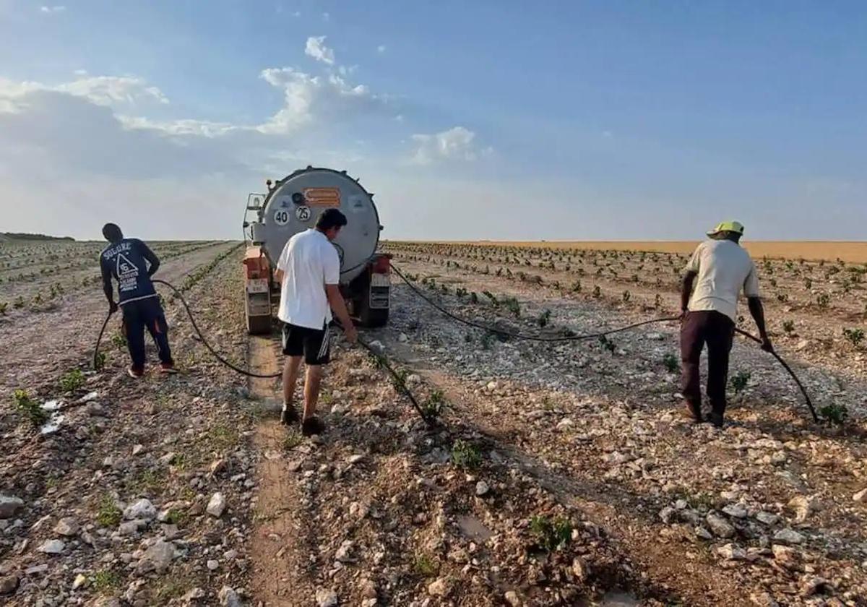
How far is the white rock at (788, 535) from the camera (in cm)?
430.1
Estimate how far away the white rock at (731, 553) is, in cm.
407.8
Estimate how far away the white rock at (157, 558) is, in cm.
401.6
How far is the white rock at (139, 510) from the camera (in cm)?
456.2
